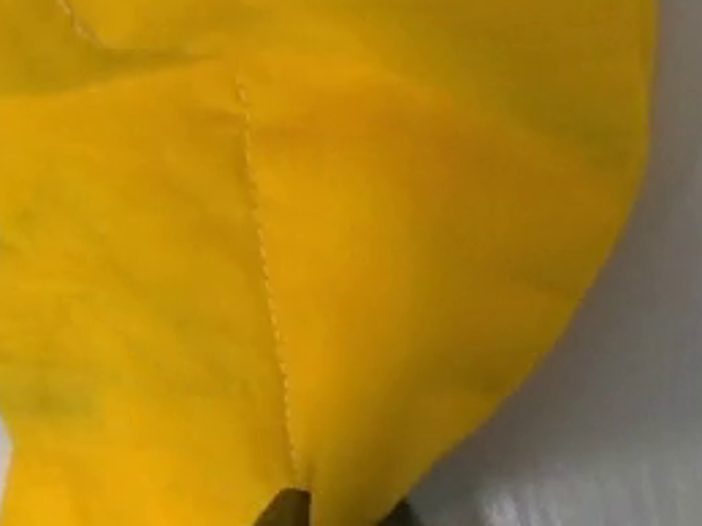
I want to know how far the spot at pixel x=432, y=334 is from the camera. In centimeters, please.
11.6 cm
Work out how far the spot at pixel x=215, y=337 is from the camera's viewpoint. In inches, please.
5.3 in
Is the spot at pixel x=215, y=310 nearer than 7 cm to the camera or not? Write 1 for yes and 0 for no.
0
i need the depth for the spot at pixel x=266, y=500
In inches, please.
5.7 in
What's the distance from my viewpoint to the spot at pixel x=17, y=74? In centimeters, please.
11.8 cm
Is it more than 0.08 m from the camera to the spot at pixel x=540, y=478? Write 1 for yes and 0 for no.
1
